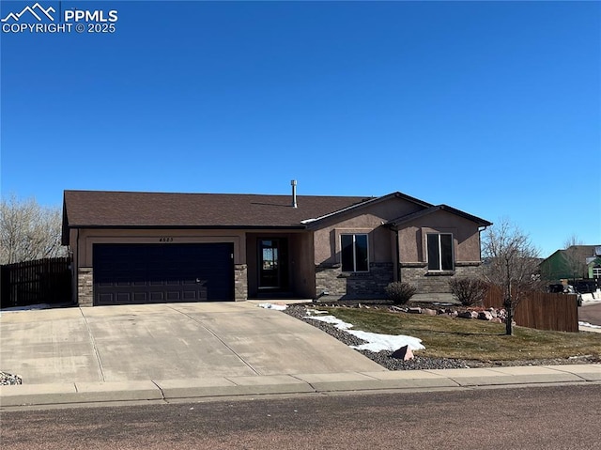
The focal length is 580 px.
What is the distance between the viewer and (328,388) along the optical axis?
9930mm

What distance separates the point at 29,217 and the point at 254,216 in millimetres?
21013

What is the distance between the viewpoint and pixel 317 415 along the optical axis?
7742mm

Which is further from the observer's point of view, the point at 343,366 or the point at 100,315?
the point at 100,315

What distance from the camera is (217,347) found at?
506 inches

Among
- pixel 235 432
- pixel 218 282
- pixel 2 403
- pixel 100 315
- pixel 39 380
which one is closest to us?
pixel 235 432

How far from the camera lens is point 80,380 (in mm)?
10062

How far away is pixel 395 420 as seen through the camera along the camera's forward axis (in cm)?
744

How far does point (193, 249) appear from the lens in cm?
2084

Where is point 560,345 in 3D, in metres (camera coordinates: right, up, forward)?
(6.90, -3.19, 15.41)

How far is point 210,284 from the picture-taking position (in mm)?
20859

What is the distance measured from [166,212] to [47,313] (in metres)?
6.11

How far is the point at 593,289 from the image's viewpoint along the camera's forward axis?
53.3 meters

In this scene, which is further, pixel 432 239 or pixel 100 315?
pixel 432 239

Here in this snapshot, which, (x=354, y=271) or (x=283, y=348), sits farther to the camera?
(x=354, y=271)

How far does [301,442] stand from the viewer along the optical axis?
6336 millimetres

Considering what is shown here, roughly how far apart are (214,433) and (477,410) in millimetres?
3765

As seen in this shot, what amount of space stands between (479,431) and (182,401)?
436 centimetres

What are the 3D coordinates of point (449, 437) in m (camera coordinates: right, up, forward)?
(1.69, -2.41, 6.58)

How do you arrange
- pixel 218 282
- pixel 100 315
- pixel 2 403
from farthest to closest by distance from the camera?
pixel 218 282
pixel 100 315
pixel 2 403

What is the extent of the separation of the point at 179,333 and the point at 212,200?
11210 millimetres

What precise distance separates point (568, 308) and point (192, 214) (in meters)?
14.5

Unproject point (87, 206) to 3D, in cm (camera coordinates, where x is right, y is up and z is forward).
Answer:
(-784, 69, 2139)
